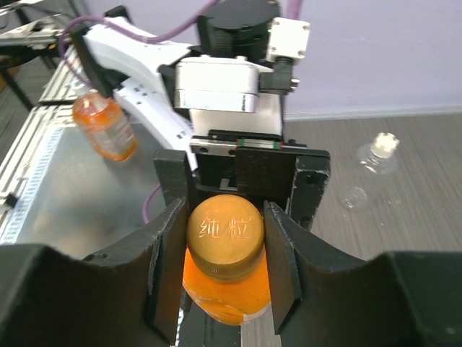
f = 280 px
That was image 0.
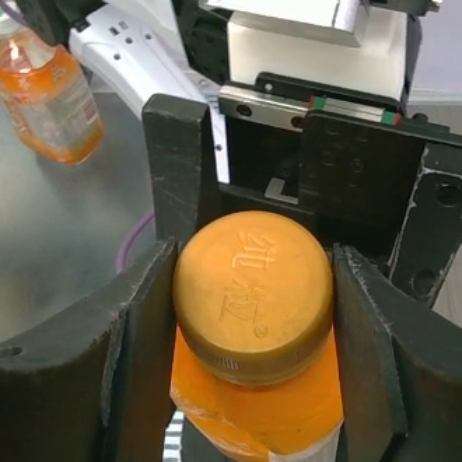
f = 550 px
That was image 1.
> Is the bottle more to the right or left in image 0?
left
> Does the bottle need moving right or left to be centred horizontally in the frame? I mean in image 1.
right
